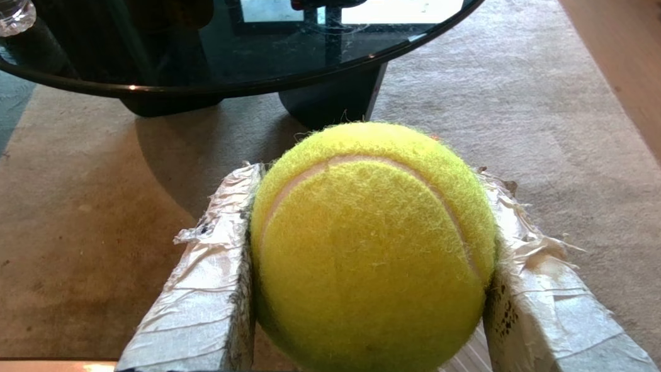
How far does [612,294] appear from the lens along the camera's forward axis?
28.95 inches

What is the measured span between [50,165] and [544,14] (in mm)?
1398

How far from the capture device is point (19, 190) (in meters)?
0.89

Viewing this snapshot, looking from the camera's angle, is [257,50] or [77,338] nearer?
[257,50]

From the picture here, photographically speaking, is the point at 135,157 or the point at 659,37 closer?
the point at 135,157

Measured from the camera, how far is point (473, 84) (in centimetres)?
105.3

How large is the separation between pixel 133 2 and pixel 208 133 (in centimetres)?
46.0

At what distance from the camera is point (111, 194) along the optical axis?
87.8 cm

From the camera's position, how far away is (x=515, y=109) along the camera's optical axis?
100.1 cm

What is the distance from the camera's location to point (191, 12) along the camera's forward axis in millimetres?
517

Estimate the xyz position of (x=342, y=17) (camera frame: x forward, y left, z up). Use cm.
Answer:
(51.3, -1.6, 20.9)

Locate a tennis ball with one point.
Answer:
(369, 250)

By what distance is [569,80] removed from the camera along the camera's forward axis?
106.6 centimetres

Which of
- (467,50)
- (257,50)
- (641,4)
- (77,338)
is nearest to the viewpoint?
(257,50)

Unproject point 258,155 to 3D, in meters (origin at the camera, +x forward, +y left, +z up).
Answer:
(0.934, 0.165, 0.069)

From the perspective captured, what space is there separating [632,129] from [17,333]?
54.08 inches

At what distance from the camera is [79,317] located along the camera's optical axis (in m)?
0.73

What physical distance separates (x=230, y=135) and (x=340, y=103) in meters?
0.28
